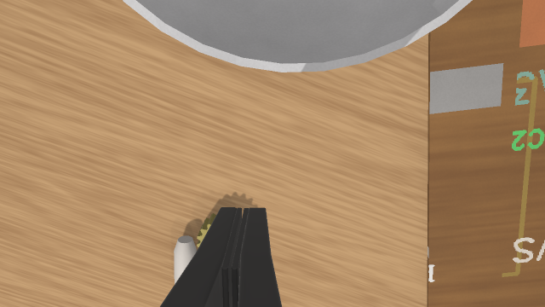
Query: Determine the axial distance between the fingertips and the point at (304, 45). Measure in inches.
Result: 1.5 in.
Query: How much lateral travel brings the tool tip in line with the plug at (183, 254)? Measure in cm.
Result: Left 4.0 cm.
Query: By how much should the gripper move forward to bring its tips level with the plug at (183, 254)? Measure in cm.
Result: 6.7 cm.
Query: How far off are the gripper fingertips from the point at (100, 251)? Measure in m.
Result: 0.134 m.
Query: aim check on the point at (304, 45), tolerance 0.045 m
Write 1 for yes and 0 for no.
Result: 0
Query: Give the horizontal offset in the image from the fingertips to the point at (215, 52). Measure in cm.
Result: Left 1.1 cm.
